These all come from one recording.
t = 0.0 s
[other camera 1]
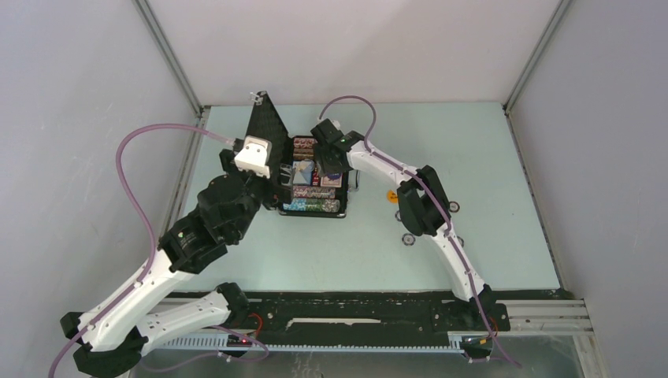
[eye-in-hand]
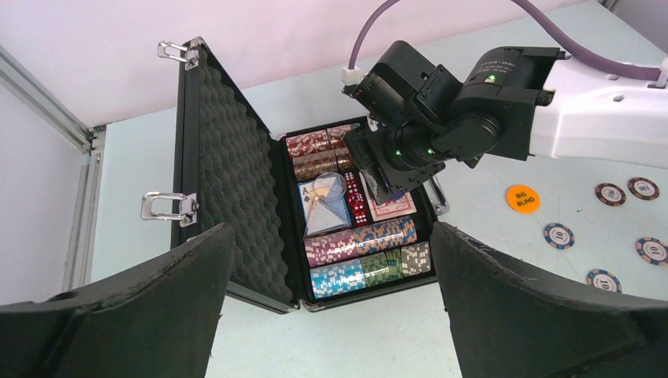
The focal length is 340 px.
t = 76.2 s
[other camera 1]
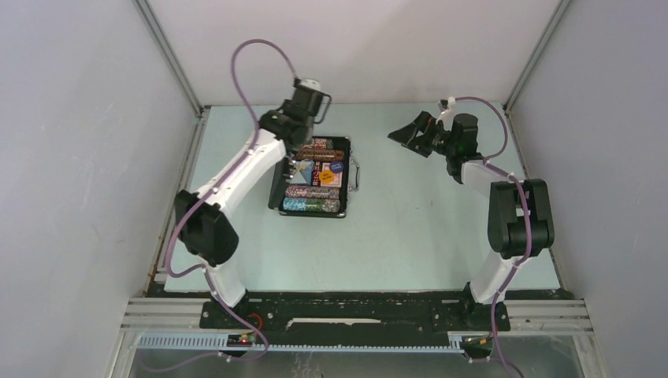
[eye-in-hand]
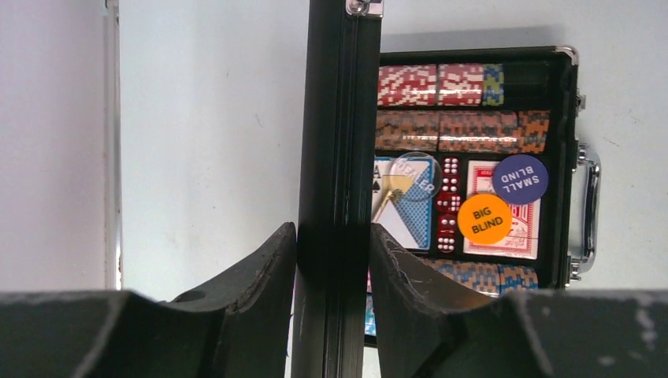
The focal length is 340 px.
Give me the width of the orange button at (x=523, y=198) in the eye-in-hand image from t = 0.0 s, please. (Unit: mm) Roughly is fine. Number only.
52
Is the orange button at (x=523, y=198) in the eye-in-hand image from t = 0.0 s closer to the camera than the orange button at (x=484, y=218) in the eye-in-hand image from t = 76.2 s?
no
